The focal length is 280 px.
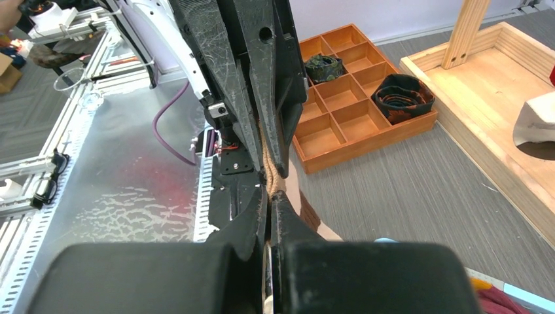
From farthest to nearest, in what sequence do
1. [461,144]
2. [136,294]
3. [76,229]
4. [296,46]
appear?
1. [76,229]
2. [461,144]
3. [296,46]
4. [136,294]

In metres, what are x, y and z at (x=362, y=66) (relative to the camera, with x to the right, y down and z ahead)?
(0.210, -0.222, 0.667)

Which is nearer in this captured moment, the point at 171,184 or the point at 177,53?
the point at 177,53

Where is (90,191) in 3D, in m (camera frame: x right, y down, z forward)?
(-0.410, 0.069, 0.627)

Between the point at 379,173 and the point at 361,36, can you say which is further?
the point at 361,36

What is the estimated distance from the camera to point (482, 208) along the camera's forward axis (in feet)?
1.455

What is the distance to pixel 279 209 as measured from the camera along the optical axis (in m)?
0.110

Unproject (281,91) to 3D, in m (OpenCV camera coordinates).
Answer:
(0.004, -0.044, 0.180)

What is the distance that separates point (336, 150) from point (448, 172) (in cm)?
19.7

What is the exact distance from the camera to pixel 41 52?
136.6 centimetres

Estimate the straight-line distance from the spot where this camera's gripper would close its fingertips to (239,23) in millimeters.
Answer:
97

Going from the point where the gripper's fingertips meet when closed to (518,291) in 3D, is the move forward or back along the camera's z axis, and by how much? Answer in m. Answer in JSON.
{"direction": "forward", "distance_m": 0.159}

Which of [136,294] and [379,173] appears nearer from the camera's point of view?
[136,294]

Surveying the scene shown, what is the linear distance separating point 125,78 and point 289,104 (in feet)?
2.734

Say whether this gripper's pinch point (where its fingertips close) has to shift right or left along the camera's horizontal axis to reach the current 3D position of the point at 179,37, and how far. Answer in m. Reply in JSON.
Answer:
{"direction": "left", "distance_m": 0.153}

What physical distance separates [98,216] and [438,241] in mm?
634

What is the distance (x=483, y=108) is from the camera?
53.8cm

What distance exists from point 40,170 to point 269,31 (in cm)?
76.2

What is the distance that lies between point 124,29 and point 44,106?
2272mm

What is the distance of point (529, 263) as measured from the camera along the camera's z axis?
1.278 feet

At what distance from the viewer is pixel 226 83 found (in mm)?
162

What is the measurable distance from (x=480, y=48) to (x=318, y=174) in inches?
18.19

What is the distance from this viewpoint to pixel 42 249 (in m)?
0.564

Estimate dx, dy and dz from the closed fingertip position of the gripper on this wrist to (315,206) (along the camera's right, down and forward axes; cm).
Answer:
(7.6, 6.4, 35.5)

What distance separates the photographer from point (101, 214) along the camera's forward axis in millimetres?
583

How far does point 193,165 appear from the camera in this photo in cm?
60.9

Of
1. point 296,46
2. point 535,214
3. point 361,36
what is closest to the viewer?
point 296,46
